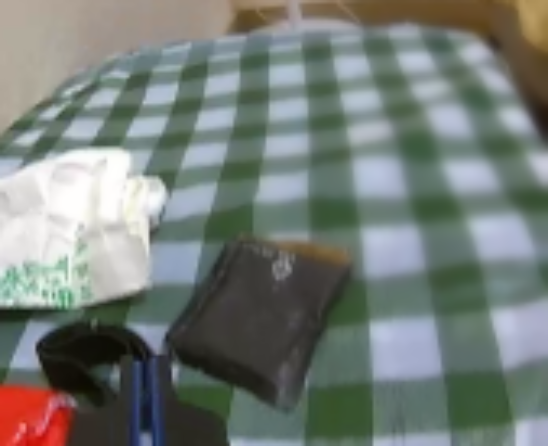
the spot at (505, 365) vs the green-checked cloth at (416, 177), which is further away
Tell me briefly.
The green-checked cloth at (416, 177), I'd say.
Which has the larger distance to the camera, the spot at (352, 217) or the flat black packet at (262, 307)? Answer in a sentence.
The farther one is the spot at (352, 217).
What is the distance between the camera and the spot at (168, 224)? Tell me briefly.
About 287 mm from the camera.
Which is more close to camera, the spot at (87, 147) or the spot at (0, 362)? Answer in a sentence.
Pretty sure it's the spot at (0, 362).
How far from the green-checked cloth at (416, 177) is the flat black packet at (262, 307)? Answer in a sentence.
That's roughly 126 mm.
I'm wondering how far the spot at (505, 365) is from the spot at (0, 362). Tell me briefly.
About 246 mm apart.
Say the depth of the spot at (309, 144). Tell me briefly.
335 mm.
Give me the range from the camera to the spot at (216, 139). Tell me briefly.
364 mm, roughly.
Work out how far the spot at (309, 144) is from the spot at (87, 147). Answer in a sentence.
That's roughly 185 mm.
